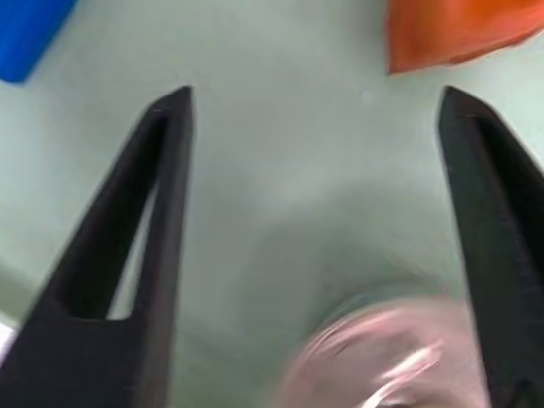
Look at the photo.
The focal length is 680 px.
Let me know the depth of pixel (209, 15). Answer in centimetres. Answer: 17.0 cm
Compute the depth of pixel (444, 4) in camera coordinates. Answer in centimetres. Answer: 14.1 cm
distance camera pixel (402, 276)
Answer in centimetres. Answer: 18.9 cm
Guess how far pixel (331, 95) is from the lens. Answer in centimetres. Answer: 17.7 cm
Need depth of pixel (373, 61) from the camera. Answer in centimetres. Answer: 17.5 cm
